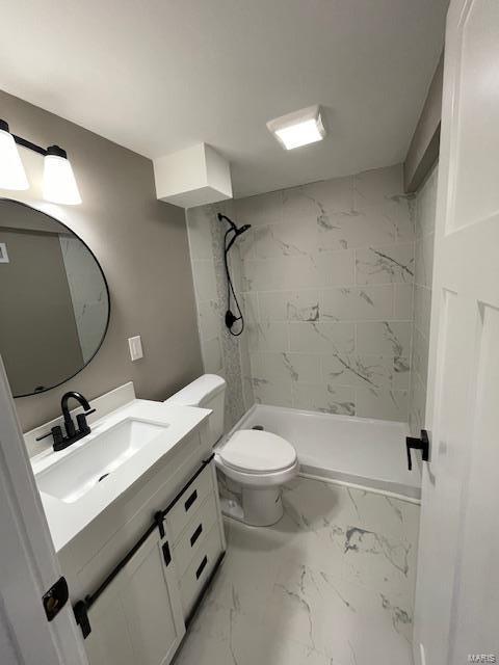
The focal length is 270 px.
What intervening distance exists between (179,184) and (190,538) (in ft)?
5.76

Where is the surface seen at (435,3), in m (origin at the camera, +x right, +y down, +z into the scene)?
(0.52, -0.93, 0.76)

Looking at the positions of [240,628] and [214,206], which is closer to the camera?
[240,628]

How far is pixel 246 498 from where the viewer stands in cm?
165

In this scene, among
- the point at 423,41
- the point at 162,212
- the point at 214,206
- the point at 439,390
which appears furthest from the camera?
the point at 214,206

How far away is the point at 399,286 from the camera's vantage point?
2.09m

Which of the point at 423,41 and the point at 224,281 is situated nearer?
the point at 423,41

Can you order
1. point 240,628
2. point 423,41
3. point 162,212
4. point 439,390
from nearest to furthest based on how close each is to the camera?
point 439,390 < point 423,41 < point 240,628 < point 162,212

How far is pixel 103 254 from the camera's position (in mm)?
1320

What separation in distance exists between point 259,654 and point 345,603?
0.43m

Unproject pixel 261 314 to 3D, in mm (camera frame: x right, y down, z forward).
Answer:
(114, -173, 2576)

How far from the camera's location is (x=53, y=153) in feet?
3.38

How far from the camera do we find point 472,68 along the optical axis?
0.47 m

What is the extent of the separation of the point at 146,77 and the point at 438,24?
95cm

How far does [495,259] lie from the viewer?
1.25 ft

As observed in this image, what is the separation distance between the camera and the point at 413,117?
1315 mm

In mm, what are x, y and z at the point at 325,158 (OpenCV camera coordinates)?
(490, -1117, 1734)

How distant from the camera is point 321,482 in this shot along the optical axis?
1942 mm

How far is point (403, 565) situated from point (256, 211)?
2584 millimetres

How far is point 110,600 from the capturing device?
30.7 inches

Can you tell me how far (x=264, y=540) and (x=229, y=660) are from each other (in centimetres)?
52

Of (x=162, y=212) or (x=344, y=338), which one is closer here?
(x=162, y=212)

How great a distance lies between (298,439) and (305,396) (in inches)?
15.7
